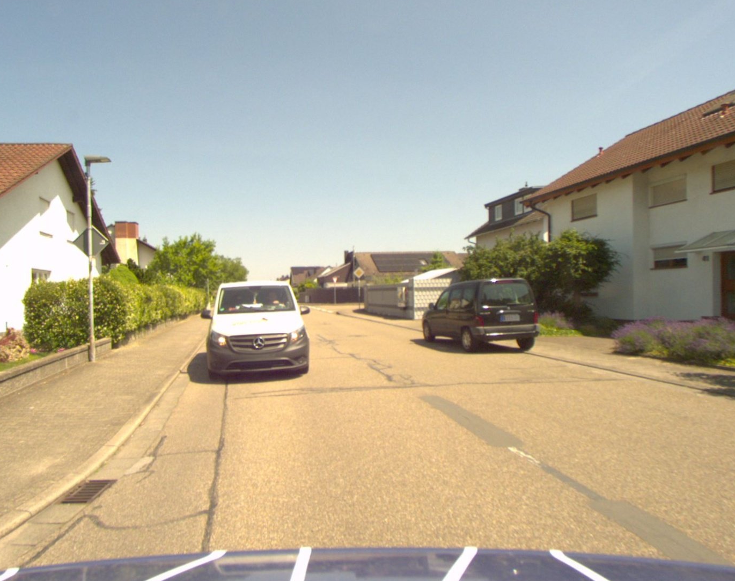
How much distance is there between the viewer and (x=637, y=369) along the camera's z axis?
10612 mm

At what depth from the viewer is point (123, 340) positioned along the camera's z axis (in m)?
13.5

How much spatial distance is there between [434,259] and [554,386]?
159 feet

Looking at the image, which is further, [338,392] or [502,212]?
[502,212]

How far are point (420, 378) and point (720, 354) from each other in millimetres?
5357

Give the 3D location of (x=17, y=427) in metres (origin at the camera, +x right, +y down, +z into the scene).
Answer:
(-4.59, 1.78, 5.78)

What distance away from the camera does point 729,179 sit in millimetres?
15783

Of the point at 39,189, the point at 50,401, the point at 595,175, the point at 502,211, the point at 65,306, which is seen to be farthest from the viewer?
the point at 502,211

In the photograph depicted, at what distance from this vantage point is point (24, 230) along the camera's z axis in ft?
51.3

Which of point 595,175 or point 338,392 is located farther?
point 595,175

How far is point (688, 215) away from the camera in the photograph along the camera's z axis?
17.0m

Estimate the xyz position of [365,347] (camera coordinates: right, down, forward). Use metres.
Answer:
(-0.20, 1.75, 14.81)

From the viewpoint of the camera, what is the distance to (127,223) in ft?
155

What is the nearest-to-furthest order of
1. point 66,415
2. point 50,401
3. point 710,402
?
1. point 66,415
2. point 50,401
3. point 710,402

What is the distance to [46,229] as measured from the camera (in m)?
17.8

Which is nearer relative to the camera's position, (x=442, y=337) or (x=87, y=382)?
(x=87, y=382)

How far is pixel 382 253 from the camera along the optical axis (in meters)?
68.4

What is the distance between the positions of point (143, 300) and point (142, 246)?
37233 mm

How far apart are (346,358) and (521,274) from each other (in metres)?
9.14

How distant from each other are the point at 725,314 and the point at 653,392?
9691 millimetres

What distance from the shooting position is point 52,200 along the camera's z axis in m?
18.2

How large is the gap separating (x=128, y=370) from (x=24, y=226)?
9364mm

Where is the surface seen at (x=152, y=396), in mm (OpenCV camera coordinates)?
(-3653, 1784, 7753)
